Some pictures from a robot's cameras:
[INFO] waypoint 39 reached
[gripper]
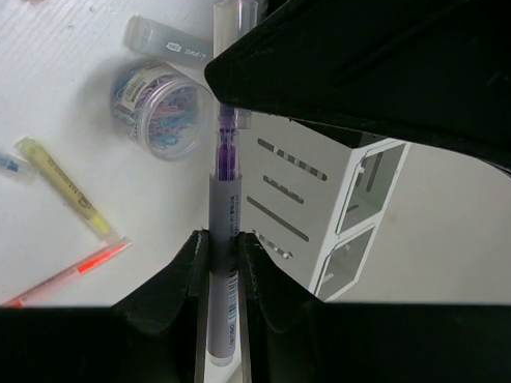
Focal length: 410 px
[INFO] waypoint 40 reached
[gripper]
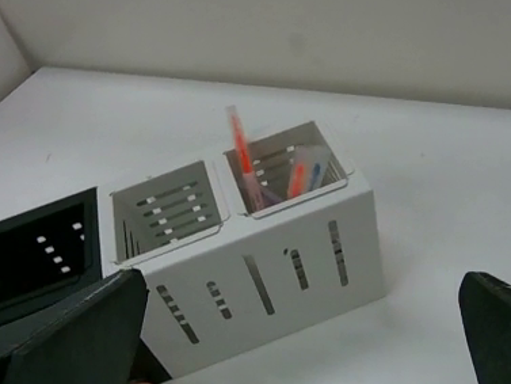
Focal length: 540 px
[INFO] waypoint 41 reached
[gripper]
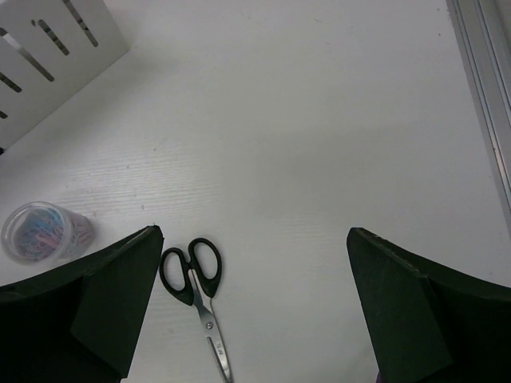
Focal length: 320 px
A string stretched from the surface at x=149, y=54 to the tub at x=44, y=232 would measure 24.1 centimeters.
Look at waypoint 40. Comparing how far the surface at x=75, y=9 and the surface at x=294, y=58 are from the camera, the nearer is the surface at x=294, y=58.
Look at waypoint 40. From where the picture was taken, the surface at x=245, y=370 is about 42.2 centimeters away.
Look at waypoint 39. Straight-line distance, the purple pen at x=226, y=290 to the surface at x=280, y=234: 23.6 centimeters.
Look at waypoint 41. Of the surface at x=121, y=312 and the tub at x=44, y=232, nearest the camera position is the surface at x=121, y=312.
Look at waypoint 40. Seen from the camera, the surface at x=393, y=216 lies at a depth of 49.8 centimeters.
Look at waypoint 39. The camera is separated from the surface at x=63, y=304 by 33.8 centimeters.
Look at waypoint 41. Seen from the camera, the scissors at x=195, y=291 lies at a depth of 31.7 centimeters.
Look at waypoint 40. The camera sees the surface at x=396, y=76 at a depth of 61.1 centimeters.
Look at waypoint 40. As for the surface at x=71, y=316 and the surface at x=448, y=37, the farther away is the surface at x=448, y=37.
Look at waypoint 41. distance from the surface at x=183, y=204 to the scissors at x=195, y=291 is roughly 9.3 centimeters
